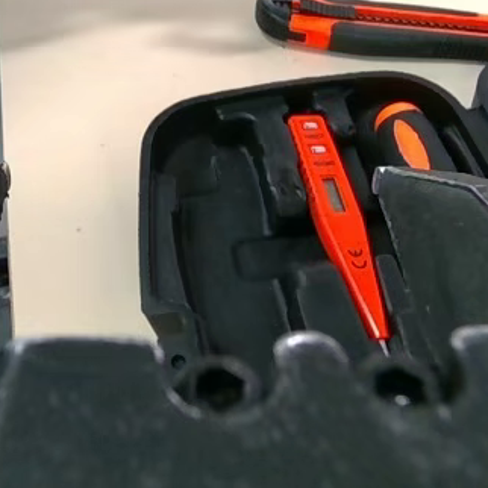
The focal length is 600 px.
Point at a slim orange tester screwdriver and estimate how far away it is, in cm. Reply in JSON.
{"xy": [337, 206], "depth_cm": 23.4}
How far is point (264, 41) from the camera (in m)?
0.334
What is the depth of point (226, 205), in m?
0.256
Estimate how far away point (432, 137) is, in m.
0.248
